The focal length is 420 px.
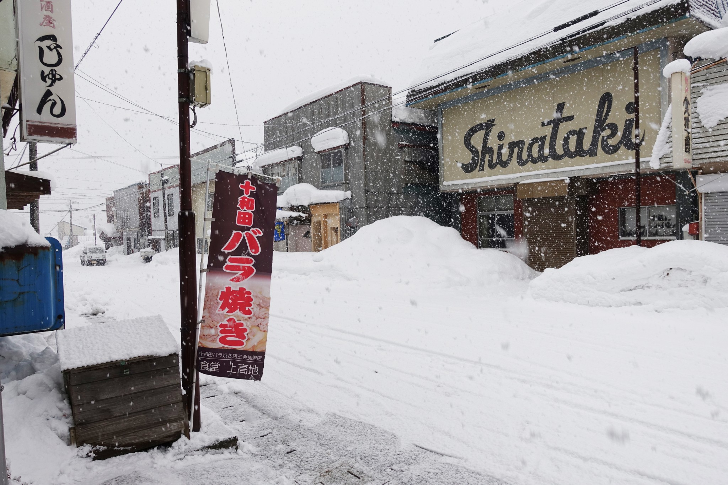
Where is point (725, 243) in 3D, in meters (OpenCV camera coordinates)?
(9.78, 0.04, 11.23)

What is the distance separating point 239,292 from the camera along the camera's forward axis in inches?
164

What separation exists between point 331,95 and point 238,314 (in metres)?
20.8

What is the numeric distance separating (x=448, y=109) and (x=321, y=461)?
17.3m

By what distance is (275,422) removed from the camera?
15.1 feet

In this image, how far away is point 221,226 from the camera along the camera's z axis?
4.05 metres

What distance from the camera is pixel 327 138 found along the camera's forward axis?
73.6 feet

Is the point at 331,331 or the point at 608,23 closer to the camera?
the point at 331,331

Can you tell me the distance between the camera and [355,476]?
3.59 metres

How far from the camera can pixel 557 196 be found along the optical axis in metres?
15.1

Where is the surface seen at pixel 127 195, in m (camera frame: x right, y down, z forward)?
(-29.45, -5.79, 51.66)

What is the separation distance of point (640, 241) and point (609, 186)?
2648 mm

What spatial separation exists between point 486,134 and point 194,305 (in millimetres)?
15478

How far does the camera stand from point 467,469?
3.62 metres

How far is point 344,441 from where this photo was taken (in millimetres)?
4168

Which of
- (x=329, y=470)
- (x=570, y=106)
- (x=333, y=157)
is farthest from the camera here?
(x=333, y=157)

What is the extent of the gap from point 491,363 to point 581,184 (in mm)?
10899

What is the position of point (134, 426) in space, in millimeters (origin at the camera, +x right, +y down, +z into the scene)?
(-2061, 1650, 3732)

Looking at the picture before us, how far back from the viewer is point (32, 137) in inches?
240

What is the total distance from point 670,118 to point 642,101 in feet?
4.49

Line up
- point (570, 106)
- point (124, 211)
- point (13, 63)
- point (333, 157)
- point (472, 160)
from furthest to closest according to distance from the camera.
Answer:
point (124, 211) → point (333, 157) → point (472, 160) → point (570, 106) → point (13, 63)

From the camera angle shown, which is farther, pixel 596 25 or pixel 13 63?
pixel 596 25

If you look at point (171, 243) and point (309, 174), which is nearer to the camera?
point (309, 174)
